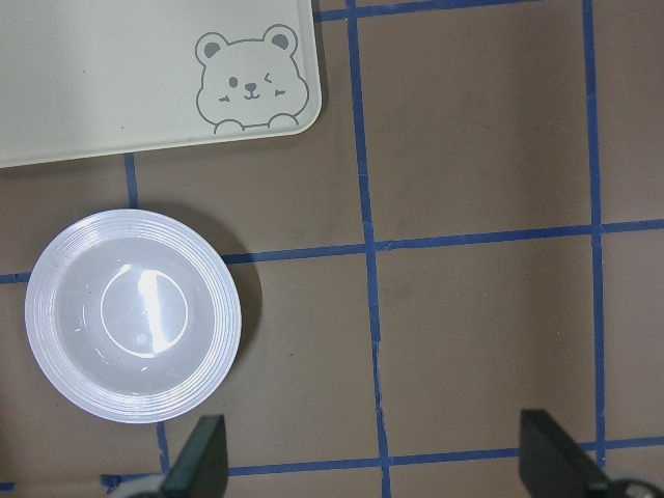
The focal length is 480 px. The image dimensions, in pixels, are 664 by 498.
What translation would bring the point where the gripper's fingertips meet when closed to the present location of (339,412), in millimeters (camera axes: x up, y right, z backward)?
(-124, -6, -375)

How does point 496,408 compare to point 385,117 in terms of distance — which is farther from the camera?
point 496,408

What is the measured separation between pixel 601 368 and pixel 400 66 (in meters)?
0.387

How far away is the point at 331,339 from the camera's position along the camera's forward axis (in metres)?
0.525

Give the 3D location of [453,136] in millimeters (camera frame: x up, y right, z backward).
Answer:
(116, 123, -497)

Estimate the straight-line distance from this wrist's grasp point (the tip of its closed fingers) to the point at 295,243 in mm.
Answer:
363

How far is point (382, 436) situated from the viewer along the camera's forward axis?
21.17 inches

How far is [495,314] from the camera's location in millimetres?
518

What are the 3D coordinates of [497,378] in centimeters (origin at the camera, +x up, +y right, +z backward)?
(-14.1, 17.8, -52.6)

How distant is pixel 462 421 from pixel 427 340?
3.95 inches

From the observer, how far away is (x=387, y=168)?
502 millimetres

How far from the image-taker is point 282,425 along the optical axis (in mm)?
539

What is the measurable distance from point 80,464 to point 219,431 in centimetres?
52.3

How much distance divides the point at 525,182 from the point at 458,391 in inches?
9.30

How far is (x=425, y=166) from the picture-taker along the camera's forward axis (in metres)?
0.501

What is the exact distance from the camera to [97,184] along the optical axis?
0.511 meters

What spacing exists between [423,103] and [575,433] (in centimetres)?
39.6

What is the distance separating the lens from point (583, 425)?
53.1 cm

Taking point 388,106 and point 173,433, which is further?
point 173,433

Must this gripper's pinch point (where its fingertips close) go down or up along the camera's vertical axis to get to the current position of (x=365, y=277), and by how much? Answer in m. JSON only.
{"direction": "up", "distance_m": 0.027}

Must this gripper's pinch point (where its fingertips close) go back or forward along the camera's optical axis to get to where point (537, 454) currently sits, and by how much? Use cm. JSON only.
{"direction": "back", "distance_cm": 2.7}

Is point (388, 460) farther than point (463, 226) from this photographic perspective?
Yes

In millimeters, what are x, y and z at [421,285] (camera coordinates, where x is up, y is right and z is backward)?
(-39, 94, -516)

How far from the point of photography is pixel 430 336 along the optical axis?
1.715 feet

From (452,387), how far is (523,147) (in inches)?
10.47
